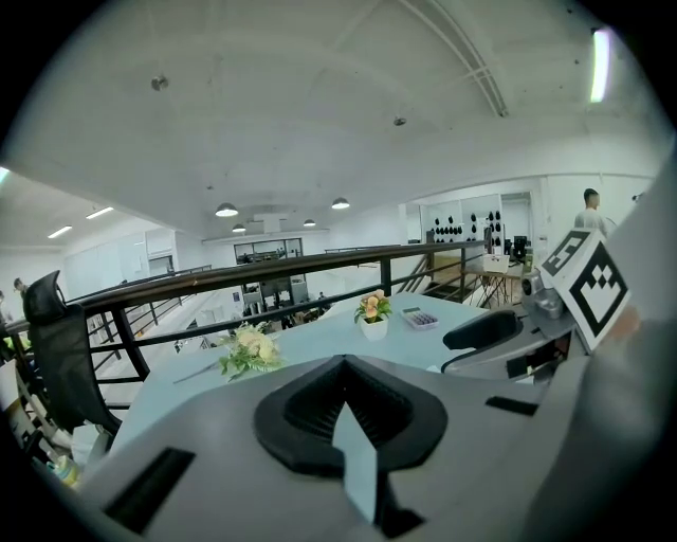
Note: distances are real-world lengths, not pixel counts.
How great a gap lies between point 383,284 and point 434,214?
5210mm

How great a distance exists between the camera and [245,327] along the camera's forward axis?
0.411 meters

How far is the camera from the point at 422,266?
3571 millimetres

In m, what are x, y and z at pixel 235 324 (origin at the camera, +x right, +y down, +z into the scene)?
(-0.435, 0.207, 0.568)

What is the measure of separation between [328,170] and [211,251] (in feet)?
16.414

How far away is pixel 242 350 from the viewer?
1.161 feet

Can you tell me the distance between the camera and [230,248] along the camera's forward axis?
5.398m

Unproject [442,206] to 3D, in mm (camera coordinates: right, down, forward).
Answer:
(3261, -2171, 4460)

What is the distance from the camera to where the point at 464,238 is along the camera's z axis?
410.0 cm

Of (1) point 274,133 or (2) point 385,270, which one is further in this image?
(1) point 274,133

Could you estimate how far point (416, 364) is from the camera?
0.334m

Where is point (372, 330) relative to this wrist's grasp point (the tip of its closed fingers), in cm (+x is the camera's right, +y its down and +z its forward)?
(8.2, 11.3, 33.7)

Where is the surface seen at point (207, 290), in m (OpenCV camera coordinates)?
(-0.515, 0.064, 0.508)

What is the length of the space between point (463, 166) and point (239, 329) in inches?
162.83

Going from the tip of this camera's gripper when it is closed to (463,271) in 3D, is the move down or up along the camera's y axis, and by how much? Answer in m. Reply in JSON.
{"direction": "up", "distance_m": 0.081}

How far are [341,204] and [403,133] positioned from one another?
2.354 metres

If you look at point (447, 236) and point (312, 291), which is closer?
point (447, 236)

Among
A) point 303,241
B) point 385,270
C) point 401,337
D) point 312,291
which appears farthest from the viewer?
point 312,291

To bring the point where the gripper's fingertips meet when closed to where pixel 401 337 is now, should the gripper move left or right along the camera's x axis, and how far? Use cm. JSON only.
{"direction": "right", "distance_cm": 17.6}

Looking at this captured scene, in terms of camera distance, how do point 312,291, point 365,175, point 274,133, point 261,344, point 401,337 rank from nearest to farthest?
point 261,344, point 401,337, point 274,133, point 365,175, point 312,291

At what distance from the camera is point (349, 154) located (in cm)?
334.3

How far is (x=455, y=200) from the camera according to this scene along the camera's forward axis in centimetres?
401.2

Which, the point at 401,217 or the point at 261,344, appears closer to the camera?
the point at 261,344

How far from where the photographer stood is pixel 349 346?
0.441 metres

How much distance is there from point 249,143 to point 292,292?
20.063 feet

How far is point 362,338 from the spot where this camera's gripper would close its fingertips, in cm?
40.2

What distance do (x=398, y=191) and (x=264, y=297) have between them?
22.030ft
